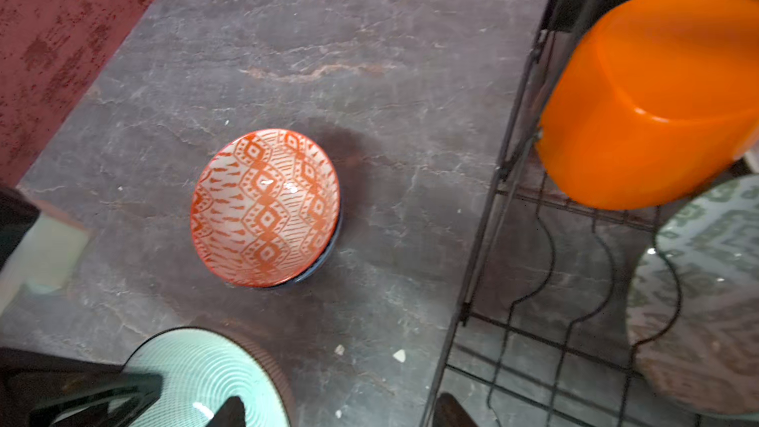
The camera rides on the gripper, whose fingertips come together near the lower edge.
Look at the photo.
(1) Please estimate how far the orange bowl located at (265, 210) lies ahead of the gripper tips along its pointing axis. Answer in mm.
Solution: 212 millimetres forward.
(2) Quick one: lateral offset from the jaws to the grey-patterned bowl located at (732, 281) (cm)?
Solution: 24.3 centimetres right, roughly.
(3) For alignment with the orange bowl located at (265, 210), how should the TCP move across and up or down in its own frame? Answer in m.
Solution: Move 0.058 metres left and 0.037 metres down.
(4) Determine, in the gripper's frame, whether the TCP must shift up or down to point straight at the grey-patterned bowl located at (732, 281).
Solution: Move down.
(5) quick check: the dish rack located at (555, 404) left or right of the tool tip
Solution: It's right for the dish rack located at (555, 404).
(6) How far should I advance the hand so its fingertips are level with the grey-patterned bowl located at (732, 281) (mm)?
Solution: Approx. 103 millimetres.
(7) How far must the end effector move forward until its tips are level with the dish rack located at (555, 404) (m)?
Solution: 0.090 metres along the approach axis.
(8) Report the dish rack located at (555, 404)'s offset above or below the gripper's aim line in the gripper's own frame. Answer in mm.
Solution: Move 118 millimetres down.
